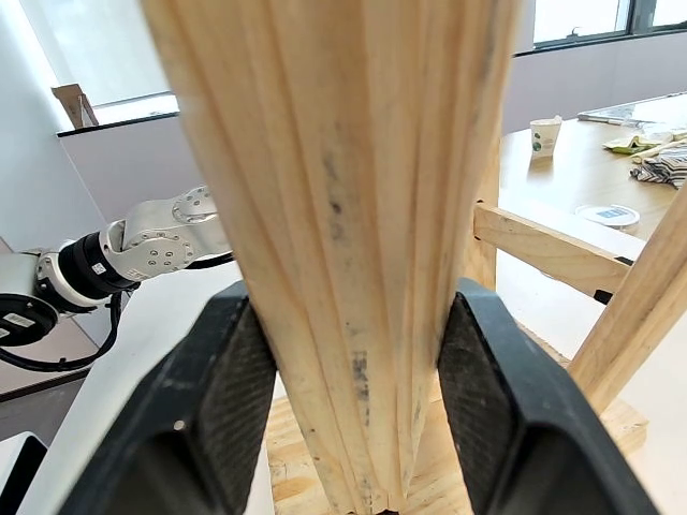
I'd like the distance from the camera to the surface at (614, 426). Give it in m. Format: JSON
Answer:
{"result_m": 0.229}
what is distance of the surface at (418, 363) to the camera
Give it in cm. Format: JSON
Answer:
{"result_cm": 7.7}
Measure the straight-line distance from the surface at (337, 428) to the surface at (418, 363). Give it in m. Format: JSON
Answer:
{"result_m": 0.031}
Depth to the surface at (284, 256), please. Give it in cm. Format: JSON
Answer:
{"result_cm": 6.1}
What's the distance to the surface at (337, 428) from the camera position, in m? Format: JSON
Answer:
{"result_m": 0.088}
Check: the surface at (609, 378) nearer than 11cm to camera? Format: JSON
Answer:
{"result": false}
